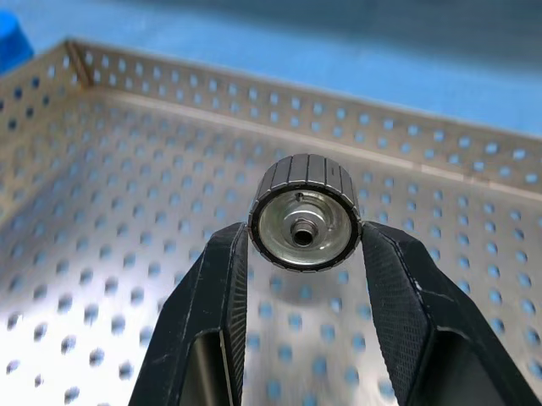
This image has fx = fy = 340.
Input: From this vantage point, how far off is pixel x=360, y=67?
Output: about 276 mm
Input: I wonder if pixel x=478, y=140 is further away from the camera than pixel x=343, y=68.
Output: no
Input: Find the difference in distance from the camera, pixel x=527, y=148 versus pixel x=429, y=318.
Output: about 125 mm
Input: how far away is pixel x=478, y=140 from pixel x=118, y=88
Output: about 245 mm
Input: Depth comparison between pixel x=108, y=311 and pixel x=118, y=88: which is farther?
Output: pixel x=118, y=88
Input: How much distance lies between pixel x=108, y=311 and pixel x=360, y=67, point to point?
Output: about 256 mm
